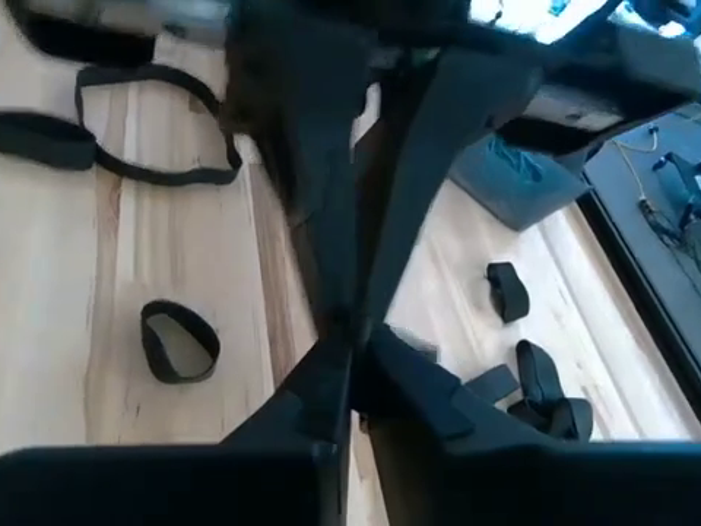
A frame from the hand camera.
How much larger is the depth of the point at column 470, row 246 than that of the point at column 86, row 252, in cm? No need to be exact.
18 centimetres

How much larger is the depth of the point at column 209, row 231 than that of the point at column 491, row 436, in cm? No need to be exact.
24 centimetres

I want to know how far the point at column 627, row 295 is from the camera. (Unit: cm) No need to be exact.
51 centimetres

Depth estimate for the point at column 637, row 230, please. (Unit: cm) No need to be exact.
273 centimetres

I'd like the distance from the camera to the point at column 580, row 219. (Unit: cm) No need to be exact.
56 centimetres

